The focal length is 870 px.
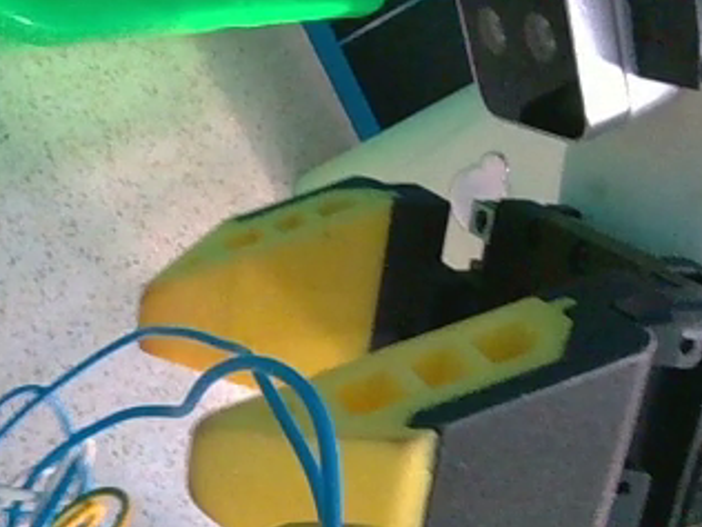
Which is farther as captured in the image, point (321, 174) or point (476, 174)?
point (321, 174)

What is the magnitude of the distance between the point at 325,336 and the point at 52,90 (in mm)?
257

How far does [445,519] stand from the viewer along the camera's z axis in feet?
0.404

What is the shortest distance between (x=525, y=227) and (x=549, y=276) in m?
0.013

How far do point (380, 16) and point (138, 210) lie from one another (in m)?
0.325

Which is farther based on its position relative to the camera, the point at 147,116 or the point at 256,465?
the point at 147,116

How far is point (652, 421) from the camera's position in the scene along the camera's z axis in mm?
150

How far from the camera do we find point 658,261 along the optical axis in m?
0.167

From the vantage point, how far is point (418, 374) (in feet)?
0.439

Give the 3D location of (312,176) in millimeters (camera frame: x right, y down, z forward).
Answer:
(-25, -54, 544)

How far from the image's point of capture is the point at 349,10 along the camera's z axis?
1.548 ft

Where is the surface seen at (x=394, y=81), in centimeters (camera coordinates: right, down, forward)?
(3.4, -14.4, 68.5)

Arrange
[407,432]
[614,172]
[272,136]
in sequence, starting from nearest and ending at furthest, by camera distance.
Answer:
[407,432] → [614,172] → [272,136]

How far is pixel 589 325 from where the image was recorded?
5.37 inches

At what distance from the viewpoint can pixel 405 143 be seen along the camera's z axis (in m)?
0.500

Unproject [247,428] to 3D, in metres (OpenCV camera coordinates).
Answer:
(-0.015, 0.024, 0.128)

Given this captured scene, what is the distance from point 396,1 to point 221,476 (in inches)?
23.01

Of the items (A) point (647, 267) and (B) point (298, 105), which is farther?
(B) point (298, 105)

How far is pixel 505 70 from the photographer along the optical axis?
0.174m

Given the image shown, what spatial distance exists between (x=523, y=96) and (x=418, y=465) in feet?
0.279

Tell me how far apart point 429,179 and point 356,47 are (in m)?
0.235

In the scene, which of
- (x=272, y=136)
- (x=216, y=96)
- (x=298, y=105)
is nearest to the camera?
(x=216, y=96)

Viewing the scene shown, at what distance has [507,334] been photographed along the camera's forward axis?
14.0cm
